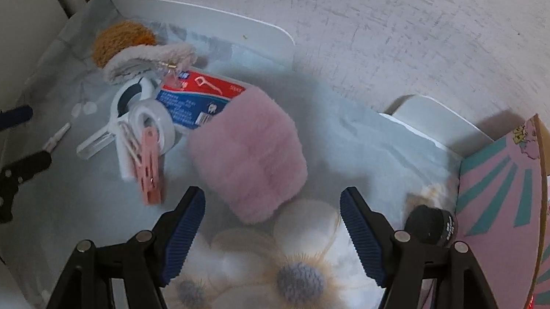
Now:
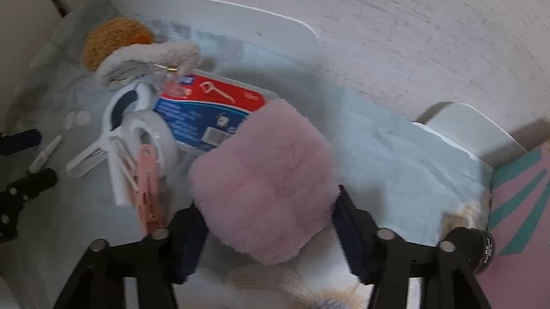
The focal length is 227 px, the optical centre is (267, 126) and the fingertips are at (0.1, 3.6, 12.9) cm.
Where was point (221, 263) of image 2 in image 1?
[208, 226]
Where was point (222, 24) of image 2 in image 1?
[214, 28]
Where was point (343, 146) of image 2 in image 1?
[314, 131]
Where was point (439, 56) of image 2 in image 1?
[398, 54]
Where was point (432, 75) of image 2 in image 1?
[393, 71]
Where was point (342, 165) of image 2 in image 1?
[312, 147]
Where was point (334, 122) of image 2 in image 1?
[306, 111]
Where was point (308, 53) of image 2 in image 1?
[285, 53]
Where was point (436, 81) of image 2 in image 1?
[398, 76]
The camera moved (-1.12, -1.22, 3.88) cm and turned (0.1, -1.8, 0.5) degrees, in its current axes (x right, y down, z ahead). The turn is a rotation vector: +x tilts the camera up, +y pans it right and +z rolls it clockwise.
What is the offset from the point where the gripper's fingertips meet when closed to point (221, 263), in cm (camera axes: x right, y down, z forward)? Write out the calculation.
Match in image 1: (208, 226)
Lens distortion: too large to triangulate
Depth ≈ 14.2 cm
Right of the camera ≈ -3.4 cm
Down from the camera ≈ 10.1 cm
From the fingertips = (right, down, depth) - fingertips = (-3.4, 10.1, 14.2) - (0.1, 3.6, 12.9) = (-3.5, 6.5, 1.3) cm
Would closing now pinch that exact spot? no
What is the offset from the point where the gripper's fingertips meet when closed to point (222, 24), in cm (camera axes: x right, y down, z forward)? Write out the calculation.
Match in image 1: (214, 28)
Lens distortion: small
Corrected for the turn = (214, 28) rotated by (-0.1, 1.8, -0.5) degrees = (221, 30)
Shift in y = 30 - 24 = 6 px, too small to triangulate
Depth ≈ 23.4 cm
Right of the camera ≈ -5.1 cm
Down from the camera ≈ -11.4 cm
From the fingertips = (right, down, depth) - fingertips = (-5.1, -11.4, 23.4) - (0.1, 3.6, 12.9) = (-5.2, -15.0, 10.5) cm
Would closing now pinch that exact spot? no
